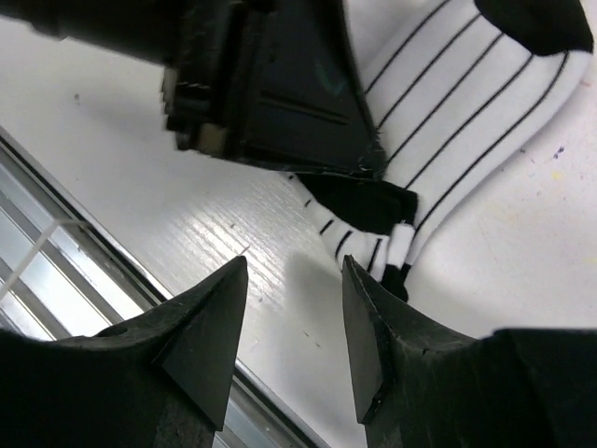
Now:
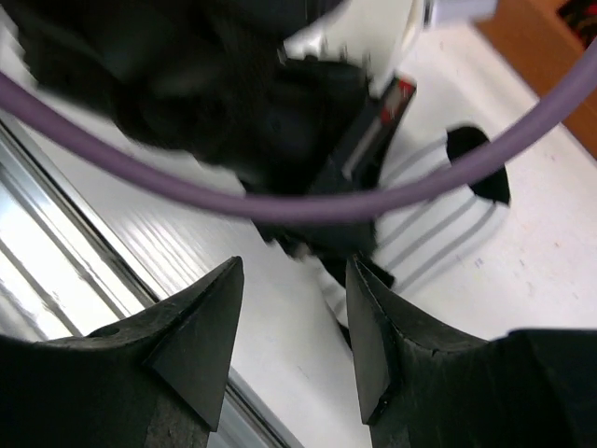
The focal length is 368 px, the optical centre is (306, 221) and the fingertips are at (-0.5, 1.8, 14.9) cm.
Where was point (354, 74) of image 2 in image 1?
out of view
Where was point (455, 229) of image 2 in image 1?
[508, 109]
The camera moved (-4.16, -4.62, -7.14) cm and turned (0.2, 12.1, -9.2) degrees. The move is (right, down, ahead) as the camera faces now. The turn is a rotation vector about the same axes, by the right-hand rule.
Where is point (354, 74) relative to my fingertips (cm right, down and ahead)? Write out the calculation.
Match in image 1: out of view, so can't triangulate
Estimated depth ≈ 15.9 cm
Right of the camera = (x - centre x) * depth / focal length = (354 - 306) * 15.9 / 368 = 2.1 cm
Down from the camera = (y - centre y) * depth / focal length = (74 - 221) * 15.9 / 368 = -6.4 cm
Offset = (right, down, depth) - fingertips = (2.1, -6.4, 15.9) - (-0.5, 1.8, 14.9) = (2.6, -8.2, 1.0) cm
Between the fingers? no
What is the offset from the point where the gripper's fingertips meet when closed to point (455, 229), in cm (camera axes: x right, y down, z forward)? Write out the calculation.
Match in image 1: (508, 109)
Lens distortion: small
With the camera's turn undone = (508, 109) rotated by (-0.2, -12.1, 9.2) degrees = (430, 145)
Parallax in y = 145 - 229 = -84 px
Pixels from centre = 145 - 221 = -76 px
Depth = (focal length * move down - pixels from centre * move ahead) / parallax = (368 * (-4.62) - (-76) * (-7.14)) / (-84) = (-1700.16 - 542.64) / (-84) = -2242.8 / (-84) = 26.7 cm
Right of the camera = (x - centre x) * depth / focal length = (455 - 306) * 26.7 / 368 = 10.8 cm
Down from the camera = (y - centre y) * depth / focal length = (229 - 221) * 26.7 / 368 = 0.6 cm
Offset = (right, down, depth) - fingertips = (10.8, 0.6, 26.7) - (-0.5, 1.8, 14.9) = (11.3, -1.2, 11.8) cm
Between the fingers? no
